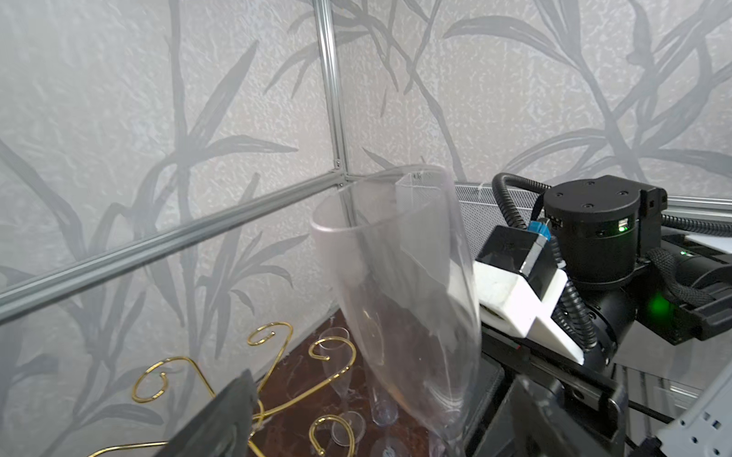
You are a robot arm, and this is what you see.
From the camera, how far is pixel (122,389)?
23.3 inches
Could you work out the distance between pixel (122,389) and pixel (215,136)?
18.7 inches
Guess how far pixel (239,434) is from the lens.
3.6 inches
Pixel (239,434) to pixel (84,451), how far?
28.0 inches
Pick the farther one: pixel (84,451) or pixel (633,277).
pixel (84,451)
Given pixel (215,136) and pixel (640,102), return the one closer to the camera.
pixel (640,102)
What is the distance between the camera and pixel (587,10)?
20.0 inches
